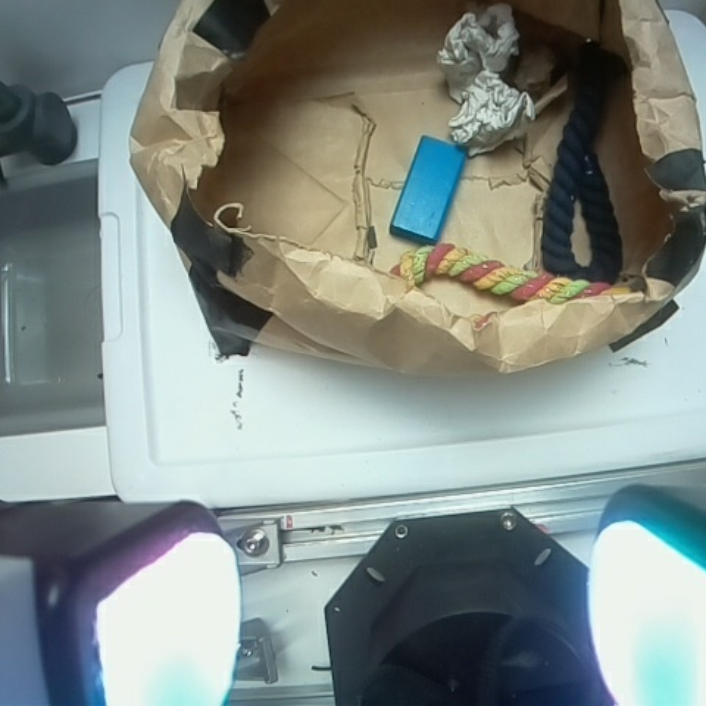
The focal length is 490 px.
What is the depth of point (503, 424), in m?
0.286
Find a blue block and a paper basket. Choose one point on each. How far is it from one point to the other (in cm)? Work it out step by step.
Blue block: at (428, 189), depth: about 28.7 cm
Paper basket: at (174, 146), depth: about 20.1 cm
Gap in the image plane: about 11.4 cm
Depth gap = 28.7 - 20.1 = 8.6 cm
Distance = sqrt(gap in the image plane^2 + depth gap^2) = sqrt(11.4^2 + 8.6^2) = 14.3 cm
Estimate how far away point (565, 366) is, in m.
0.287
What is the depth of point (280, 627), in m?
0.281
